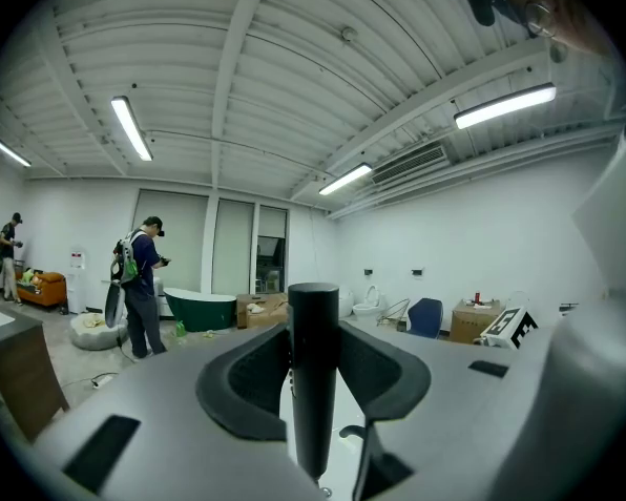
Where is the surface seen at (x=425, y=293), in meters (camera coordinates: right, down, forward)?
(1.971, 0.762, 2.393)

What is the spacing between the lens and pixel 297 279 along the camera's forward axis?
3.725m

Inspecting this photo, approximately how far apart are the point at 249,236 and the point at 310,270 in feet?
5.465

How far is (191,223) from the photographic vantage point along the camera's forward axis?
263.2cm

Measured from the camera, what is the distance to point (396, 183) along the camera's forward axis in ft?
7.998

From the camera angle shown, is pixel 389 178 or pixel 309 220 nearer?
pixel 389 178

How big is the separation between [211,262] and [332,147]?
9.652 feet

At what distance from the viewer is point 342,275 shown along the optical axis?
164.01 inches

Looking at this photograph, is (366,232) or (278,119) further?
(366,232)

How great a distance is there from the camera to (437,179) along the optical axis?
1978 millimetres

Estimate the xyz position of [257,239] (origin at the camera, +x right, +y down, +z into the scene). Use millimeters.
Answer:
(-1240, -234, 3432)

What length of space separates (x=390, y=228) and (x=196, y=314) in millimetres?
3865

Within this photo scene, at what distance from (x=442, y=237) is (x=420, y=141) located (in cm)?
156.3

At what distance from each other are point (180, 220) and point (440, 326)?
430.4 centimetres

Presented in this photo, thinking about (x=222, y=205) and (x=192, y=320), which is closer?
(x=192, y=320)

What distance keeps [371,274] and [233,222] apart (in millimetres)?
3234

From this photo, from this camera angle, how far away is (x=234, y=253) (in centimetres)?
312.7

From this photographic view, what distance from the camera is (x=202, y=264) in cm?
266.9

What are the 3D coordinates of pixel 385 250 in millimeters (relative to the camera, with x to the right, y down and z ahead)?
(1531, 5, 3153)

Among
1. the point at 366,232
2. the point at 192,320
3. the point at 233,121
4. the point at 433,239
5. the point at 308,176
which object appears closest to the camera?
the point at 233,121

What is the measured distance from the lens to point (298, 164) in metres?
2.119

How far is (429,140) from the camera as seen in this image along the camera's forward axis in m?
1.464

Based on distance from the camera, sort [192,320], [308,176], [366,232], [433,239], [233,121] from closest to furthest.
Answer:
[233,121], [192,320], [433,239], [308,176], [366,232]
